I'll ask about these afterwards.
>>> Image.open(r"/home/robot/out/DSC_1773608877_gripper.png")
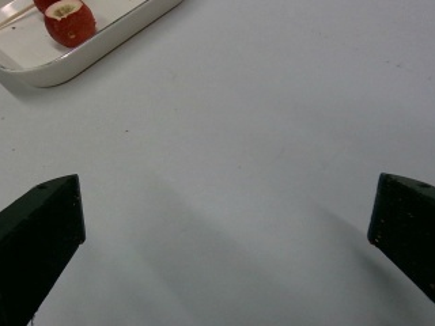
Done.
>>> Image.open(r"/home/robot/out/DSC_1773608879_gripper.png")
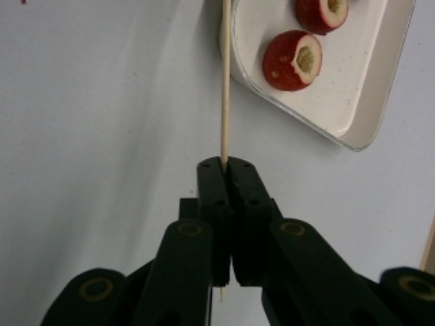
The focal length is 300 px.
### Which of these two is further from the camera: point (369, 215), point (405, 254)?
Point (405, 254)

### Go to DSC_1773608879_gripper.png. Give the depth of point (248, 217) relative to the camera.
7.5 cm

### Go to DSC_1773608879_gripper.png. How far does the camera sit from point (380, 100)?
22.2 cm

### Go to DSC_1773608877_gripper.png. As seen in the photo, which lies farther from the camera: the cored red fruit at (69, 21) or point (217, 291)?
The cored red fruit at (69, 21)

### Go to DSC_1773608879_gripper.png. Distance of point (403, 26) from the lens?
22.6 cm

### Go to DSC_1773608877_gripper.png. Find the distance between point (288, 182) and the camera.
12.3 cm

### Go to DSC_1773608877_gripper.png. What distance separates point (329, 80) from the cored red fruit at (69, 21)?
15.1 cm

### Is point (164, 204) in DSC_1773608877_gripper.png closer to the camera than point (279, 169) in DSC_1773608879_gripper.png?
Yes

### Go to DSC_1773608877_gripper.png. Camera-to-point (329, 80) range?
15.3 cm

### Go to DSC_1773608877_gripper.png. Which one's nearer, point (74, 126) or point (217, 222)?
Point (217, 222)

